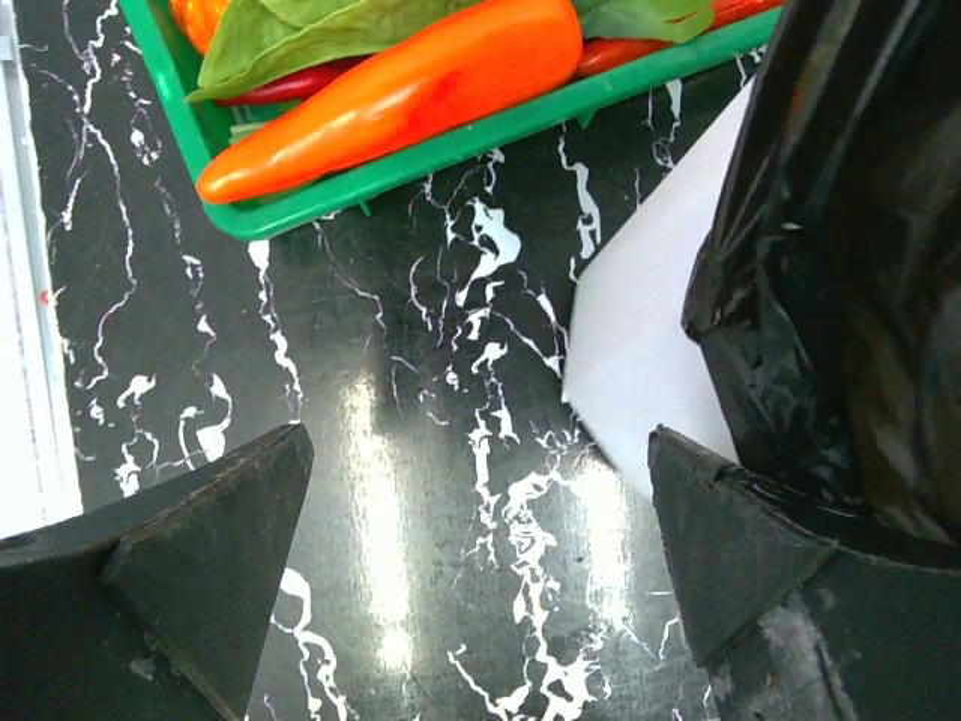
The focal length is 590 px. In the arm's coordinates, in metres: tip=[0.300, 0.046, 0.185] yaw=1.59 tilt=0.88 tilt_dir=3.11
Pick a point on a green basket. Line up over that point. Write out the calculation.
Green basket: pixel (201, 126)
Going straight down, the gripper lands at: (458, 403)
Gap right in the picture ≈ -0.115 m
Gap up in the picture ≈ 0.122 m
Picture right, in the arm's axes = (cos(yaw), sin(yaw)) = (cos(1.59), sin(1.59)) = (-0.019, 1.000)
Picture up, in the arm's axes = (-sin(yaw), cos(yaw)) = (-1.000, -0.019)
Move = gap right · picture right + gap up · picture up = -0.115 · (-0.019, 1.000) + 0.122 · (-1.000, -0.019) = (-0.120, -0.117) m
Target = tip + move = (0.300, 0.046) + (-0.120, -0.117) = (0.180, -0.071) m
Length of the move = √((-0.120)² + (-0.117)²) = 0.168 m
Lined up already (within 0.02 m)? 0.168 ≥ 0.02, so no
